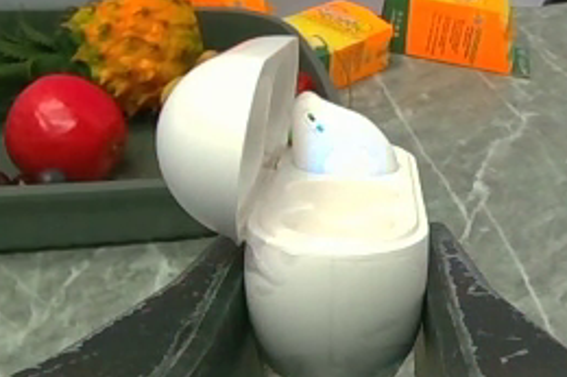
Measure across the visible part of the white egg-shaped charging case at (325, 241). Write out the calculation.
Real size ≈ 4.8 cm
Edge pixels: (227, 50), (394, 373)
Apparent size = √((394 − 227)² + (373 − 50)²) = 364 px
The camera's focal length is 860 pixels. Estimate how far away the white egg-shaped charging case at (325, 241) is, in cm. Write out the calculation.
Depth = focal length × real size / apparent size = 860 × 4.8 / 364 = 11.3 cm
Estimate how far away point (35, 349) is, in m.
0.49
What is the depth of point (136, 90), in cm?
65.7
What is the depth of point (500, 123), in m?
0.80
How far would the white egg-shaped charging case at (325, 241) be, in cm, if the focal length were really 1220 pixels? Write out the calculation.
Depth = focal length × real size / apparent size = 1220 × 4.8 / 364 = 16.1 cm
